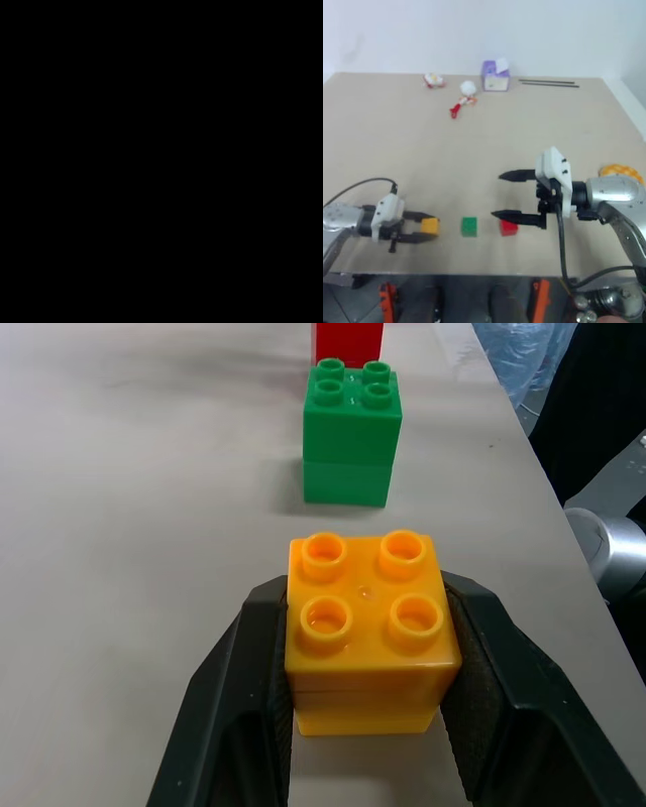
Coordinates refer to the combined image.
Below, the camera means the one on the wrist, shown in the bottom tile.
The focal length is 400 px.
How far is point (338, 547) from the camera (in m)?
0.085
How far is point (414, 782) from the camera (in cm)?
8.1
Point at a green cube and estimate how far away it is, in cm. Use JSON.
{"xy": [351, 436], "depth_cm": 12.8}
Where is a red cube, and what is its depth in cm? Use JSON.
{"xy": [347, 342], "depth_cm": 18.0}
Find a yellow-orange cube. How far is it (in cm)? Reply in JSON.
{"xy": [366, 631], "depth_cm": 7.4}
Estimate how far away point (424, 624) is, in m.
0.075
